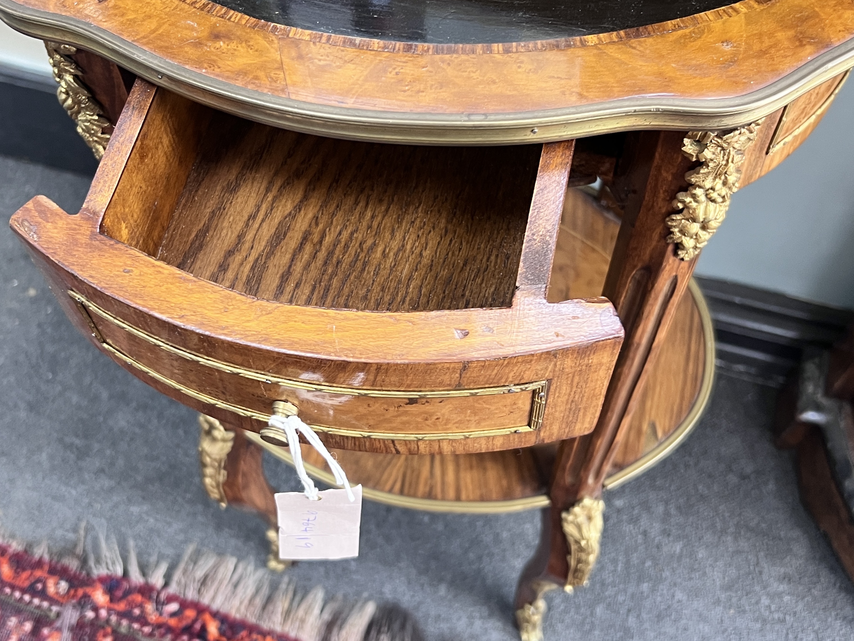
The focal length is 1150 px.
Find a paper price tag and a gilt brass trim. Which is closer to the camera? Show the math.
Paper price tag: pixel (320, 525), depth ≈ 58.8 cm
Gilt brass trim: pixel (302, 384), depth ≈ 45.5 cm
Comparison: 45.5 < 58.8
Closer: gilt brass trim
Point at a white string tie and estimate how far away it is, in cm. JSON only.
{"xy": [296, 453], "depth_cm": 48.5}
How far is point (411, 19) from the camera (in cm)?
49.4
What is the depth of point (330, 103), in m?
0.460
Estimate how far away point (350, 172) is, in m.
0.636
